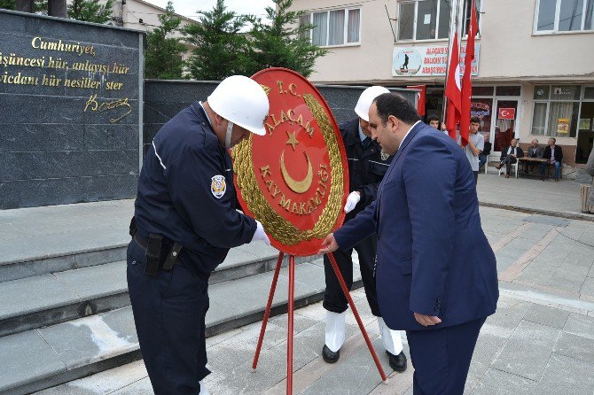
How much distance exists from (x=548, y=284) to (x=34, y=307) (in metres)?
5.24

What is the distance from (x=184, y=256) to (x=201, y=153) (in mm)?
492

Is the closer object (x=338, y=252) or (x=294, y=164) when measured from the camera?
(x=294, y=164)

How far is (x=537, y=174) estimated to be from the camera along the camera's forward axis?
54.6 ft

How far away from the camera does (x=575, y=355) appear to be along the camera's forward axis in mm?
3744

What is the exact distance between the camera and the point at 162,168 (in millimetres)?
2045

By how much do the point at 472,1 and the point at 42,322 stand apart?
10.3 m

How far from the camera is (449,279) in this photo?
6.75 ft

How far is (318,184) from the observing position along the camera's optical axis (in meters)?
3.03

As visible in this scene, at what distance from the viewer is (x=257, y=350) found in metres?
3.29

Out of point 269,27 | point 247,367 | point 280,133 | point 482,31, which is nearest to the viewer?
point 280,133

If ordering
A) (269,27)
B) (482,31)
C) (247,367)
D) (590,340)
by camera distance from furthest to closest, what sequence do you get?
(482,31)
(269,27)
(590,340)
(247,367)

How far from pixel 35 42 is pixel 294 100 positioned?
4.45 metres

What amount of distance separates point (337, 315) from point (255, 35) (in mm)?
7296

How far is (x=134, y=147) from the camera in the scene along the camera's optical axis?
22.2 feet

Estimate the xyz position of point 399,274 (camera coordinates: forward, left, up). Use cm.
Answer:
(214, -46, -34)

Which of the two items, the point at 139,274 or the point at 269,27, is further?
the point at 269,27

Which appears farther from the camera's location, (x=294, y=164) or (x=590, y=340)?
(x=590, y=340)

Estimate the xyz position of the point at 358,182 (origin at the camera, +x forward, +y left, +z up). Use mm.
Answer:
(3576, -462, 110)

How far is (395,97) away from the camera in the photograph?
222 cm

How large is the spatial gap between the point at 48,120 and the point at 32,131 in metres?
0.23

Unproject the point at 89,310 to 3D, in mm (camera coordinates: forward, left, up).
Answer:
(3666, 1599, -870)

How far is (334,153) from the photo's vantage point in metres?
3.18
